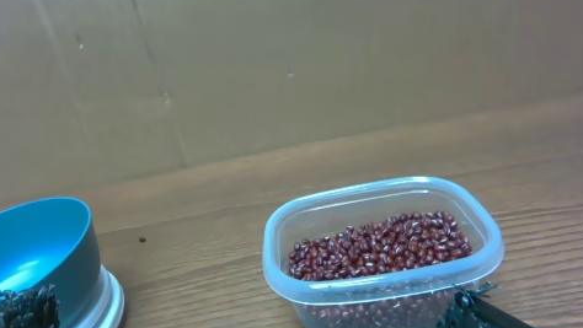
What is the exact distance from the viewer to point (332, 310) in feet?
0.86

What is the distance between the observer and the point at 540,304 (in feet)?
0.98

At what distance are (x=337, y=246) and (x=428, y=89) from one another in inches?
14.38

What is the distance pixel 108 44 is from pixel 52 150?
0.21 meters

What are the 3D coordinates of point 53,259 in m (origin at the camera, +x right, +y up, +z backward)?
(-0.234, -0.094, -0.369)

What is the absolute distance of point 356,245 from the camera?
32.1cm

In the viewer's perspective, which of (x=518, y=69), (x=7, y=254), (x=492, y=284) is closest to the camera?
(x=492, y=284)

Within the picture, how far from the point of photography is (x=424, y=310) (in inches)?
10.44

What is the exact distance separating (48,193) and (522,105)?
758mm

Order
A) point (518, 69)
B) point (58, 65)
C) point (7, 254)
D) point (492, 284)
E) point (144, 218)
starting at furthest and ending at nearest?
point (518, 69), point (58, 65), point (144, 218), point (7, 254), point (492, 284)

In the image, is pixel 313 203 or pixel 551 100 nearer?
pixel 313 203

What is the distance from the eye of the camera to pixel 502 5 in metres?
0.56

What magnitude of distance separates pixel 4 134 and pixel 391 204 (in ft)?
1.99

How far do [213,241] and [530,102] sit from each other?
49.6 cm

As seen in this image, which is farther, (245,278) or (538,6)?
(538,6)

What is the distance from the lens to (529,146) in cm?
49.9

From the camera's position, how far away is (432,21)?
0.56m

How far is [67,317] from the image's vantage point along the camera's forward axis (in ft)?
0.94

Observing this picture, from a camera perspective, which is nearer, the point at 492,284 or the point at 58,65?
the point at 492,284

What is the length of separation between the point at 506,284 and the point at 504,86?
1.253 feet

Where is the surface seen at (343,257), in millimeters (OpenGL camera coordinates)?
(39, -71, -310)

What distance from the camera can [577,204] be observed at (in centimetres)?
39.0

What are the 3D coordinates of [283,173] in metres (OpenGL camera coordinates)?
(-0.012, -0.014, -0.554)
